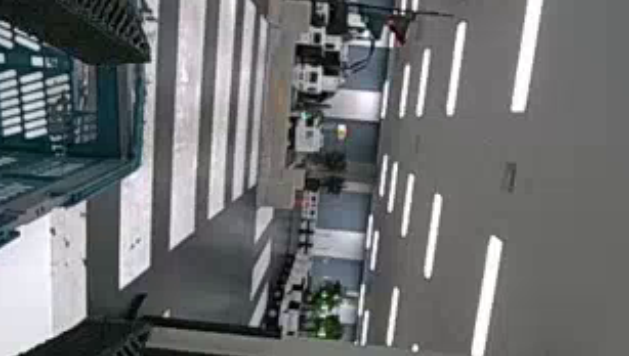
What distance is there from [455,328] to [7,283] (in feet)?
16.894

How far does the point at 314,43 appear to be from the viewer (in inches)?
351.28

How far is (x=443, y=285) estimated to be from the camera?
574.5 cm

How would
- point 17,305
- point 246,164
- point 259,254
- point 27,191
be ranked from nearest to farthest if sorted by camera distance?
point 27,191 → point 17,305 → point 246,164 → point 259,254

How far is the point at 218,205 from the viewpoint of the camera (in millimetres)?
4421

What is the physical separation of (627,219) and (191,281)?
315.1 cm

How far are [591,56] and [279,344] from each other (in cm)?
279.2

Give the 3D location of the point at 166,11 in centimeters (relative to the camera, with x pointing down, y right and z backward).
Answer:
(-102.1, -90.0, -274.2)

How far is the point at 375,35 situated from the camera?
634.1cm

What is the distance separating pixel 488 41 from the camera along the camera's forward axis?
4.989 metres

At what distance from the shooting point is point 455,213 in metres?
5.553

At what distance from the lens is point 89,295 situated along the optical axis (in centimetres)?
210.8

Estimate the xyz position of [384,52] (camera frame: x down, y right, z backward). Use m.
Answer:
(-3.533, 1.959, -12.567)

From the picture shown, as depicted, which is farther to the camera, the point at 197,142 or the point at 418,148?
the point at 418,148

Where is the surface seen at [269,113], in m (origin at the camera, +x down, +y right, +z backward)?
(-0.998, -0.695, -6.937)

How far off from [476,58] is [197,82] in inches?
138.24

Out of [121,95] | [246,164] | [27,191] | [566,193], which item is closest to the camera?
[27,191]

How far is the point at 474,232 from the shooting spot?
478.4 centimetres

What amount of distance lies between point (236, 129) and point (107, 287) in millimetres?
2861

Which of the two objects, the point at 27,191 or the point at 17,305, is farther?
the point at 17,305

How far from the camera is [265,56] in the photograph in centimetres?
619.5

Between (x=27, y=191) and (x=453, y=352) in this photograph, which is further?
(x=453, y=352)

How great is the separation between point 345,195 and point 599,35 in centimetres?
1039.3
